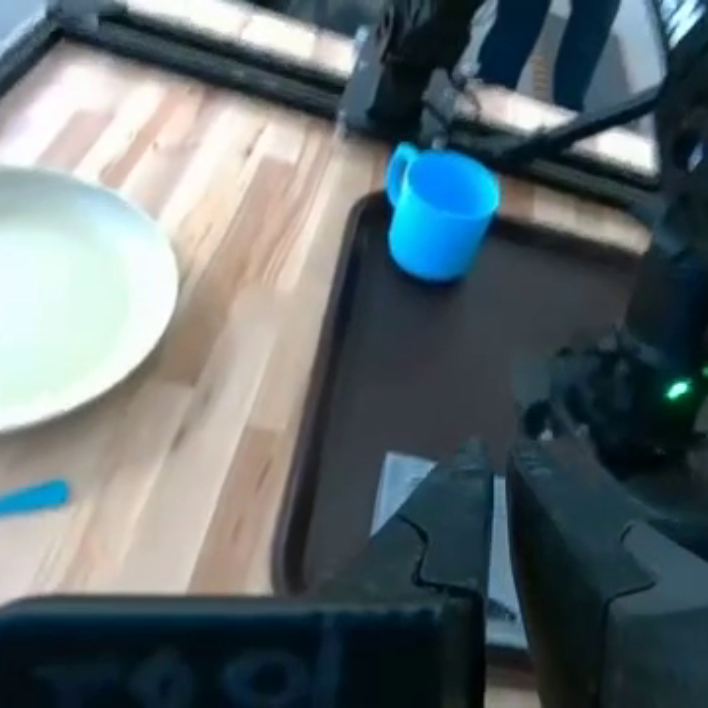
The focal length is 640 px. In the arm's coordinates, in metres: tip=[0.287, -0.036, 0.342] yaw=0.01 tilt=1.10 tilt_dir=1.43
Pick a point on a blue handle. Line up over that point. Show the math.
Blue handle: pixel (38, 498)
Spot straight below the gripper: below the image
Offset right in the image ≈ -0.193 m
Offset up in the image ≈ 0.146 m
Image right, in the arm's axes = (cos(yaw), sin(yaw)) = (cos(0.01), sin(0.01)) = (1.000, 0.010)
Image up, in the arm's axes = (-sin(yaw), cos(yaw)) = (-0.010, 1.000)
Move = offset right × image right + offset up × image up = -0.193 × (1.000, 0.010) + 0.146 × (-0.010, 1.000) = (-0.194, 0.144) m
New position = tip + move = (0.287, -0.036) + (-0.194, 0.144) = (0.093, 0.108) m
Distance to move = √((-0.194)² + 0.144²) = 0.242 m
Lined up before the move (within 0.02 m)? 0.242 ≥ 0.02, so no
